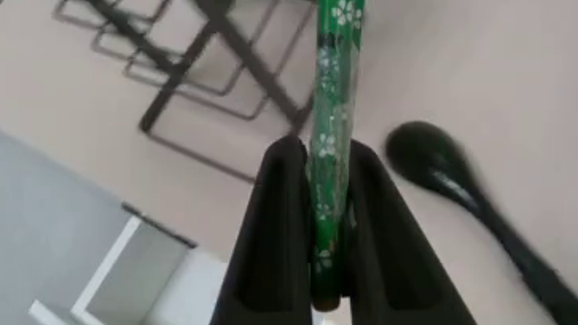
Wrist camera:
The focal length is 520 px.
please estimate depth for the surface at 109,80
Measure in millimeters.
Somewhere near 429 millimeters.
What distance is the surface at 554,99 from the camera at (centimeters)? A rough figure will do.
Close to 31 centimeters.
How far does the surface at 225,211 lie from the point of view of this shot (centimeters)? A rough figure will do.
It's 35 centimeters away.
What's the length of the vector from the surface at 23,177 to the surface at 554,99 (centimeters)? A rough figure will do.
Roughly 155 centimeters in a straight line.
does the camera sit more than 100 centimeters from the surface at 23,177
Yes.
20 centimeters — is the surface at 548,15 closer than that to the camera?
No.
